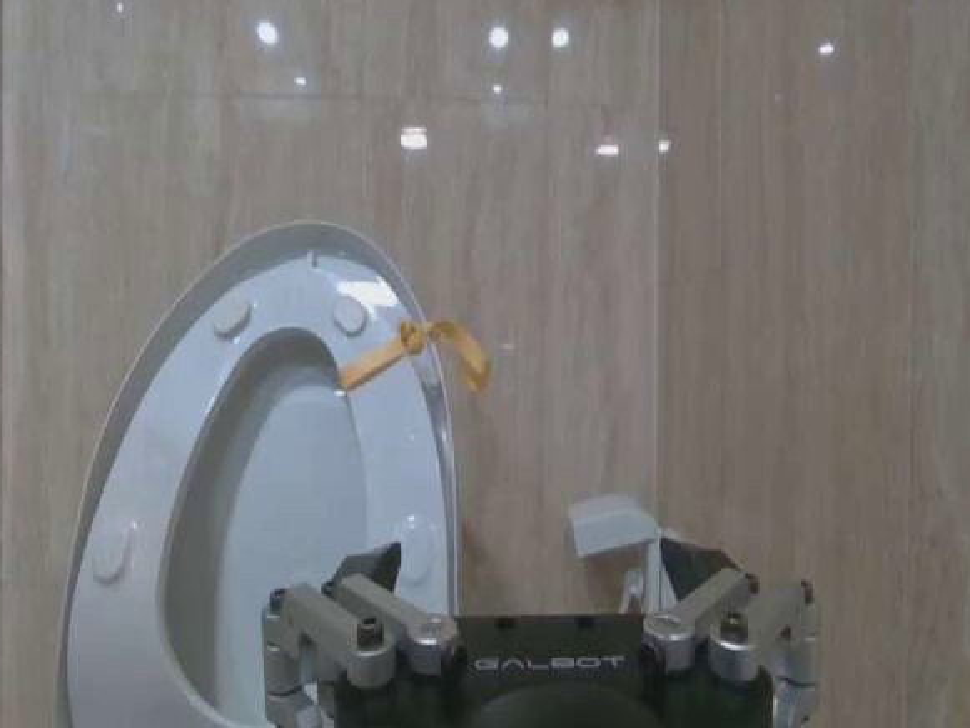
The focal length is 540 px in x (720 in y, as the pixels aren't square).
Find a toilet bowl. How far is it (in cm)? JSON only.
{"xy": [242, 475], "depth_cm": 60.1}
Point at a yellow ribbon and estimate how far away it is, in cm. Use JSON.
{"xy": [416, 334], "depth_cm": 57.1}
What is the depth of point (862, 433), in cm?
34.7
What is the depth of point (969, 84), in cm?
27.4
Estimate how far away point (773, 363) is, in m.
0.47
